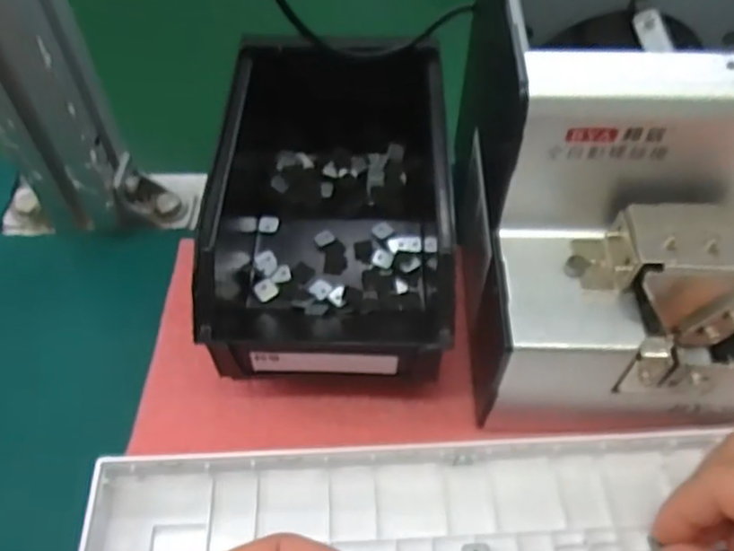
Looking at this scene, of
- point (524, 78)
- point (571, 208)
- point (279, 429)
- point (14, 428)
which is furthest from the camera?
point (14, 428)

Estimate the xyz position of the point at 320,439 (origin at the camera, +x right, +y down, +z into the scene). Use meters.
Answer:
(-0.021, 0.073, 0.284)

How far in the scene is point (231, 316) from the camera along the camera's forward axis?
31.4 centimetres

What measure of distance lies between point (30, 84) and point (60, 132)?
2.6 centimetres

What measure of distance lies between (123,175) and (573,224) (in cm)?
23.4

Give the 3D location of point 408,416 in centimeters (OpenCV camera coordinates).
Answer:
(1.9, 6.4, 29.0)

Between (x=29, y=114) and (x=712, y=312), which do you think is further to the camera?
(x=29, y=114)

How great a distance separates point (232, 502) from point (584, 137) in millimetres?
196

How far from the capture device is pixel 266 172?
368mm

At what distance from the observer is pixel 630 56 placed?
21.4 centimetres

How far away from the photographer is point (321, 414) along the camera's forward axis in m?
0.291

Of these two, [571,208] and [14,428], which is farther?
[14,428]

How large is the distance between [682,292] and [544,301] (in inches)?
1.86

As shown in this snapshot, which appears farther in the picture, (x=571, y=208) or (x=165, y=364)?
(x=165, y=364)

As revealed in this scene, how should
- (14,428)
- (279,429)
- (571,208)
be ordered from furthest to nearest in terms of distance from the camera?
1. (14,428)
2. (279,429)
3. (571,208)

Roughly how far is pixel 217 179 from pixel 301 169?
0.335 ft

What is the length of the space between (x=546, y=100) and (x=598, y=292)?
0.076m

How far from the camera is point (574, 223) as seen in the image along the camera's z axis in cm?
26.0

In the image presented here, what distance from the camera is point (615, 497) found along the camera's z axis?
0.264m

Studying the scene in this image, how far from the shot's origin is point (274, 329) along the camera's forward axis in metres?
0.325

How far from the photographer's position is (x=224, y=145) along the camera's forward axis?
0.288 meters

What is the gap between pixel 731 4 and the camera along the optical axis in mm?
269

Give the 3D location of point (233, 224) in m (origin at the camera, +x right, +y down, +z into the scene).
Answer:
(-0.072, -0.028, 0.347)
